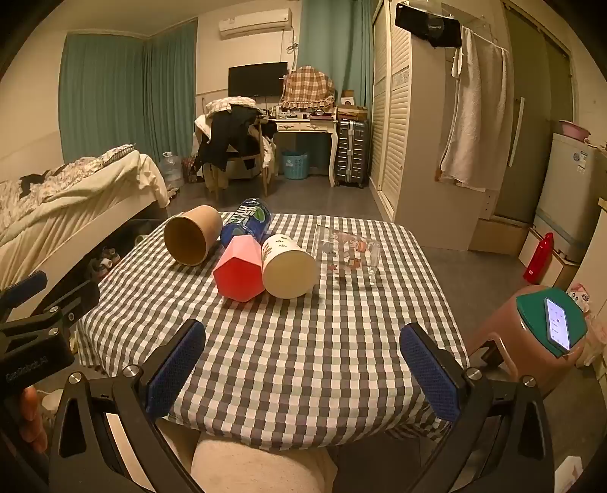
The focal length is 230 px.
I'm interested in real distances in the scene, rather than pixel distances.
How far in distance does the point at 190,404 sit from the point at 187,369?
5.95 inches

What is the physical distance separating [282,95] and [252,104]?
0.86 meters

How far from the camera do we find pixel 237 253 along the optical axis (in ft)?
0.94

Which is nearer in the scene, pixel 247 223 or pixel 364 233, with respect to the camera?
pixel 247 223

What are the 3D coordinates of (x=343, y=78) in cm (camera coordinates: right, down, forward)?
(44.0, -198.7, 205.5)

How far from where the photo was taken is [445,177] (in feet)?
3.68

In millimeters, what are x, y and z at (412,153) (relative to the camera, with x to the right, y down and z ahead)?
(592, -555, 1093)

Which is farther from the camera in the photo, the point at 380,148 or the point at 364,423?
the point at 380,148

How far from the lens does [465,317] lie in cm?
89.2

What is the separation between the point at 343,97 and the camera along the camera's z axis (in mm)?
2176

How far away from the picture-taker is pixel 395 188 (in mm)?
1508

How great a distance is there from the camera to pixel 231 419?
0.564ft

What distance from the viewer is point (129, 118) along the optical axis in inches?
87.58

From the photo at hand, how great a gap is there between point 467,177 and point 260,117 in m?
1.57

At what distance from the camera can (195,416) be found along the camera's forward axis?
0.17m

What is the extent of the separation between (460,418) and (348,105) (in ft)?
8.49

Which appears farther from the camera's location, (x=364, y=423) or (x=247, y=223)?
(x=247, y=223)

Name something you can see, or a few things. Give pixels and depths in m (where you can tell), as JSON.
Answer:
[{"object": "checked tablecloth", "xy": [303, 341], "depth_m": 0.253}, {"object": "white printed cup", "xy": [288, 265], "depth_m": 0.288}, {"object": "pink faceted cup", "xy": [239, 269], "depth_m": 0.278}, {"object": "clear glass cup", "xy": [349, 254]}, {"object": "brown paper cup", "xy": [191, 235], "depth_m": 0.411}, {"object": "green lid", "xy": [542, 326]}]
